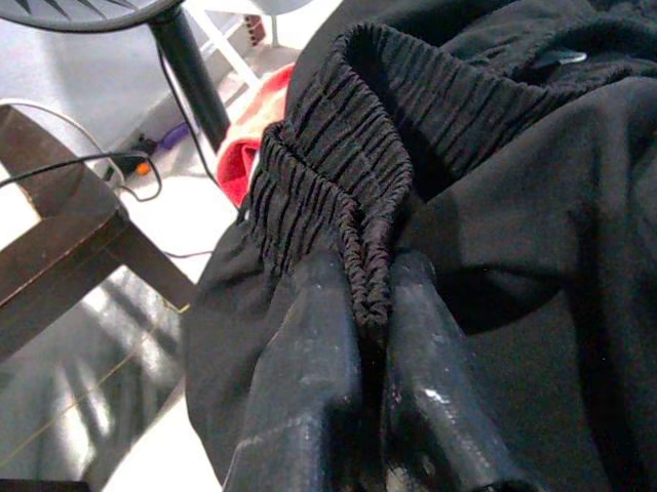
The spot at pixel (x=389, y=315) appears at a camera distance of 66 mm.
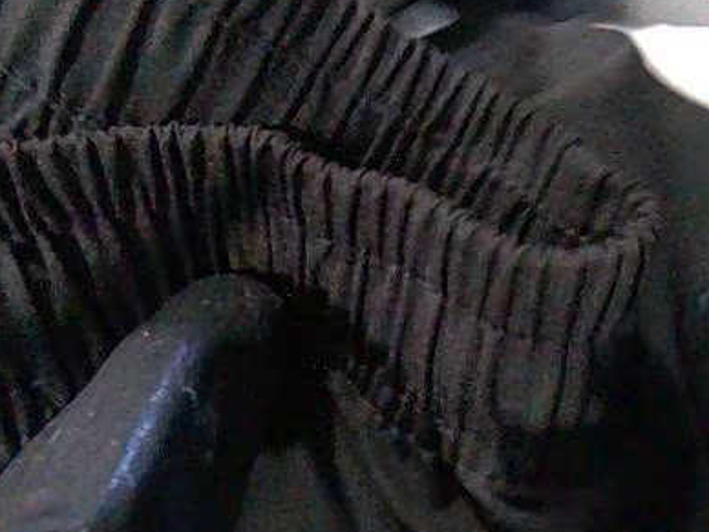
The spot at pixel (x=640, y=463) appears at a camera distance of 95 mm.
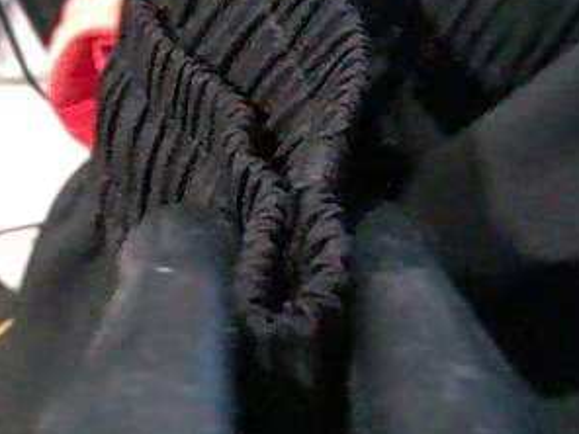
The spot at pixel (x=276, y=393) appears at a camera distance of 65 mm.
